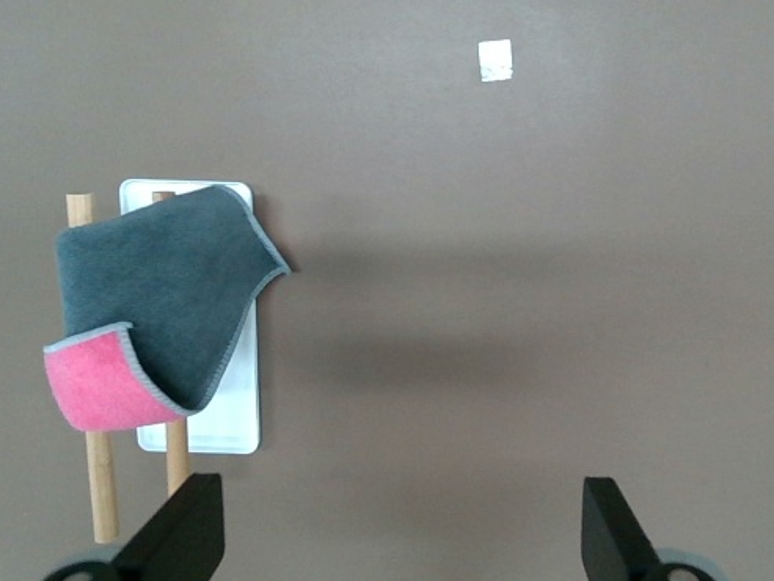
<question>Does the TCP fall short of the small white square after 20 cm along its heading?</question>
<answer>yes</answer>
<question>Relative to the hand, does the small white square fall on the left or right?</question>
<answer>My answer: right.</answer>
<question>How much up or down, in end-effector terms, separates the jaws' aim from the small white square?</question>
<answer>Just 19.0 cm up.</answer>
